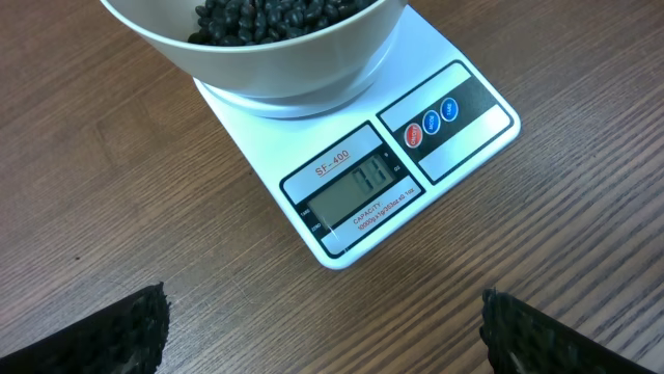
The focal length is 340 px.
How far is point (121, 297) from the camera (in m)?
0.205
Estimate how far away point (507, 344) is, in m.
0.087
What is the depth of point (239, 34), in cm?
19.2
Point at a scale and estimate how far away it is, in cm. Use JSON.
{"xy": [358, 149], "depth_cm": 20.2}
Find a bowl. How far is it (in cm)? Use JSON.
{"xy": [282, 69], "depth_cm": 14.5}
